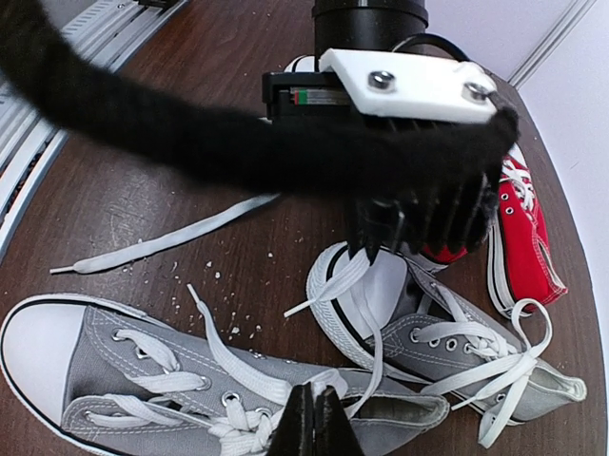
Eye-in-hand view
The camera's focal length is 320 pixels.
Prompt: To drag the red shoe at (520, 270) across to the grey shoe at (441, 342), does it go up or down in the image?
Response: down

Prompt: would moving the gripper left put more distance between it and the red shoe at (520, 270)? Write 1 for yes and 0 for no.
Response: 1

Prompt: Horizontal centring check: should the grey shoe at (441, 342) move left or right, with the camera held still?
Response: left

